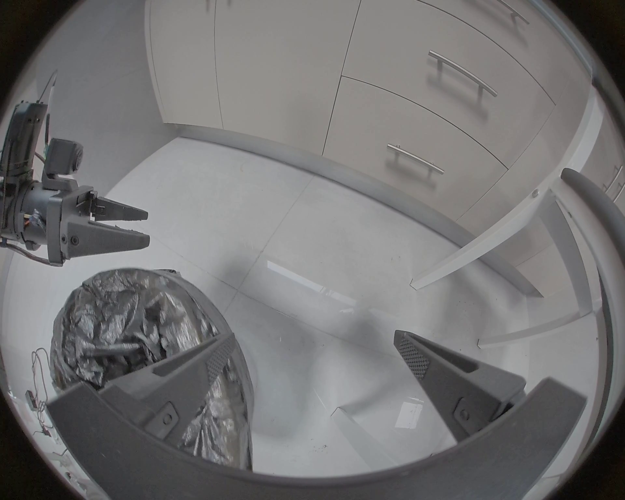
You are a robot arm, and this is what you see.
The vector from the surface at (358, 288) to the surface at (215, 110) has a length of 0.72 meters.
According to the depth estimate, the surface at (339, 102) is 0.32 meters from the camera.
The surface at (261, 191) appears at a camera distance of 0.50 meters.
